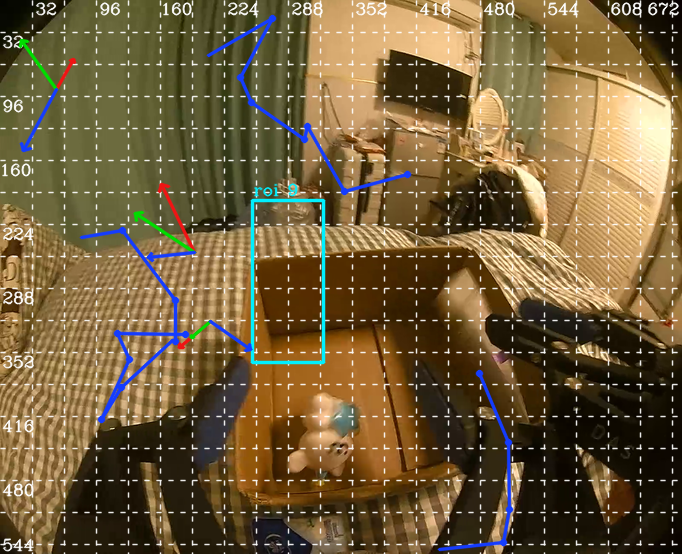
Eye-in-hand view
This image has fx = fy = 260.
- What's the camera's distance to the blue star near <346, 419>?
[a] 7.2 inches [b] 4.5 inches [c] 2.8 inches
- [a]
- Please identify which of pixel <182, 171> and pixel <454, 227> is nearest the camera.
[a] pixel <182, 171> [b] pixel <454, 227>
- [b]
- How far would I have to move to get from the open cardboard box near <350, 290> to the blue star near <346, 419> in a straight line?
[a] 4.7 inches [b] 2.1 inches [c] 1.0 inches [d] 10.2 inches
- [a]
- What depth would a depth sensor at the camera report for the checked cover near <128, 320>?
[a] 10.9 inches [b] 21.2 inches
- [a]
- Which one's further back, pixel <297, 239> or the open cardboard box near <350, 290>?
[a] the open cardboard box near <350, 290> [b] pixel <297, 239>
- [b]
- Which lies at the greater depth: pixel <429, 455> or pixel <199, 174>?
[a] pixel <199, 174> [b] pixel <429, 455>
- [a]
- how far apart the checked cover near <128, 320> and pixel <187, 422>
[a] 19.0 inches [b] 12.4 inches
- [b]
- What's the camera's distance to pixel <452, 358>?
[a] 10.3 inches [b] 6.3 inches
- [a]
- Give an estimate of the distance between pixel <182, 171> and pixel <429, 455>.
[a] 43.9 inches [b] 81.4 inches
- [b]
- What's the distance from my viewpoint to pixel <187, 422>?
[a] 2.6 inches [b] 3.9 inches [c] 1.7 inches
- [a]
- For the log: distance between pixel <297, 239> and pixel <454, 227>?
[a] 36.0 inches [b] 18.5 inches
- [a]
